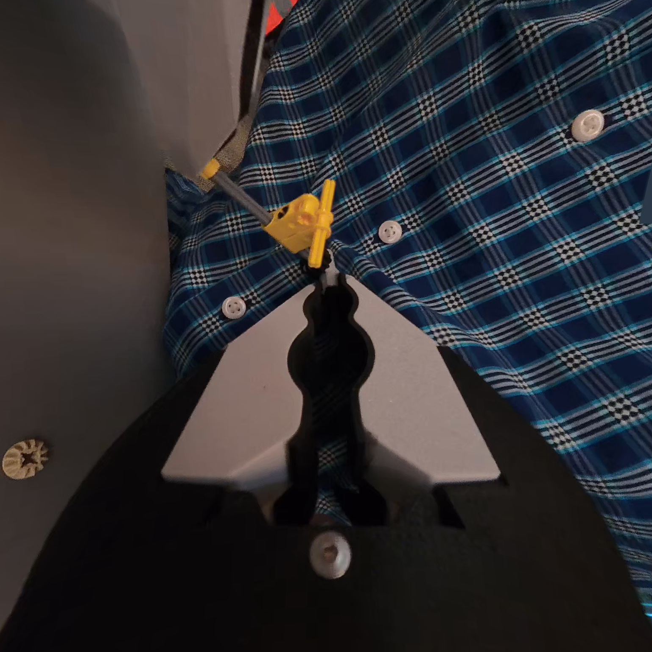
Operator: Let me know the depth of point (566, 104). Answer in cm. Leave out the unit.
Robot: 12.2
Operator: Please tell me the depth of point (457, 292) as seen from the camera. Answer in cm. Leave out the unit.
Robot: 14.1
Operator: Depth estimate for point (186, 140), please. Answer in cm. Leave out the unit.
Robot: 7.9
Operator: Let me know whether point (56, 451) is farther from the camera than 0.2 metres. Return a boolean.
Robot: False
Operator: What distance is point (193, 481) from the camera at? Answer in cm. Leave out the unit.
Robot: 6.4
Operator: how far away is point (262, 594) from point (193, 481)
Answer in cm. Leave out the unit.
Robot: 2.5
